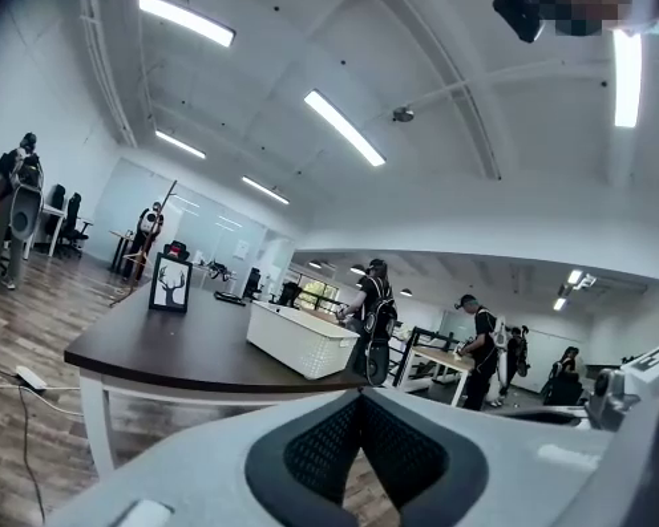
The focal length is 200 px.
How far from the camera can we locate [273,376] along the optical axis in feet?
1.564

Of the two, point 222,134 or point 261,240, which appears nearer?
point 222,134

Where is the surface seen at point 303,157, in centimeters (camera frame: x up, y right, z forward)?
(226.5, -58.9, 415.1)

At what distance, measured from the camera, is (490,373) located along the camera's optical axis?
173.3cm

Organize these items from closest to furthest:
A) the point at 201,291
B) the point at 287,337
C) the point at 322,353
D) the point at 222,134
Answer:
the point at 322,353 → the point at 287,337 → the point at 201,291 → the point at 222,134

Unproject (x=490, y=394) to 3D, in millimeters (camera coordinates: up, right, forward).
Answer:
(-2444, 2989, 2528)

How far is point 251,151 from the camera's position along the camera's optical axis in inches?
175.10

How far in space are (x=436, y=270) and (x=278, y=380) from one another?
4795mm

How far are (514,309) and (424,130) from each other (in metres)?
4.508

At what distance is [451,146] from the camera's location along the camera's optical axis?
245.0 centimetres

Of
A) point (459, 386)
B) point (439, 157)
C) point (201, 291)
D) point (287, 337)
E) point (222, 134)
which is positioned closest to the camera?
point (287, 337)

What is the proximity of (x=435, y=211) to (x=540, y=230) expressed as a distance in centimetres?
158.9

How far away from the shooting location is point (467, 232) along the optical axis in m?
2.445

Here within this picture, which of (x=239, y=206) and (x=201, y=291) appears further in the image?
(x=239, y=206)

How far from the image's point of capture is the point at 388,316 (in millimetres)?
1892

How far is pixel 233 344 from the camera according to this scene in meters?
0.606

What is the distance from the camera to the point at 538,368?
2.883 metres

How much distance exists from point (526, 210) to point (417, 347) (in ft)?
7.788

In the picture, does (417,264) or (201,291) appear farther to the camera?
(417,264)

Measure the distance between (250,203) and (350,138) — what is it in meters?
3.864

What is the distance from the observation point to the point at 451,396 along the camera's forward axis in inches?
98.38

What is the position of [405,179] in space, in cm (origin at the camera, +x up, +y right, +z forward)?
(162.4, 139.3, 353.8)

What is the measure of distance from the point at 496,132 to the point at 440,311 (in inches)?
149.96
